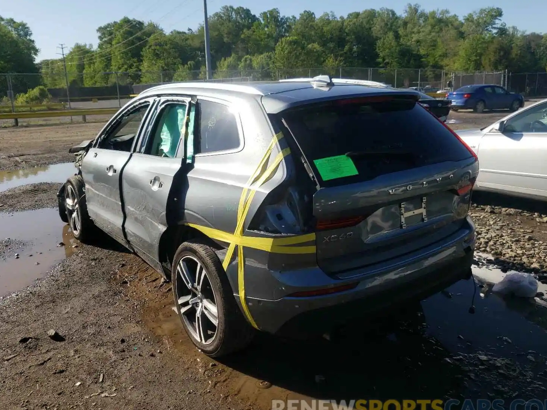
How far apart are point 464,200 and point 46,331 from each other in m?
3.32

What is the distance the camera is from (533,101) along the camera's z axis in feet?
119

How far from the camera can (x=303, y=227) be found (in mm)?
2589

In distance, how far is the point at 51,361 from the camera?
3405 mm

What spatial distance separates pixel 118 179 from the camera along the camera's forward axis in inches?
173

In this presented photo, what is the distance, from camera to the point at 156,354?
3446mm

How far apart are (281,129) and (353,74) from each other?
1339 inches

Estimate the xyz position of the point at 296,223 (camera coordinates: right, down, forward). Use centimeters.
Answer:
(13, 10, 260)

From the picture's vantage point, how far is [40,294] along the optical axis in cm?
453

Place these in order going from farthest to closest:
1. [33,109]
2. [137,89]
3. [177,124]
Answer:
[137,89], [33,109], [177,124]

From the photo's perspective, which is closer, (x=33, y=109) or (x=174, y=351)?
(x=174, y=351)

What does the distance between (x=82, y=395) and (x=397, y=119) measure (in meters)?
2.70

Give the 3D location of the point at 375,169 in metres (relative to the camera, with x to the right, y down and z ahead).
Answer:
(0.60, -0.21, 2.82)

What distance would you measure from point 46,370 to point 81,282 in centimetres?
156

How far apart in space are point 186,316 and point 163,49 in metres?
80.1

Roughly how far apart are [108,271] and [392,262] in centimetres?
330

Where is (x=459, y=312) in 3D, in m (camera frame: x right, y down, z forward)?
(1.50, 0.87, 3.87)

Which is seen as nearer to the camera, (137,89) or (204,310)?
(204,310)

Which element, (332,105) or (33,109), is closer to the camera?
(332,105)

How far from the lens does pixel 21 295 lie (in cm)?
450

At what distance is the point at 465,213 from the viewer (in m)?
3.40

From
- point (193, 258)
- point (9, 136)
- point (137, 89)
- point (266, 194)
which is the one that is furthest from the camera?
point (137, 89)

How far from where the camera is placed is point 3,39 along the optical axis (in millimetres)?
67172
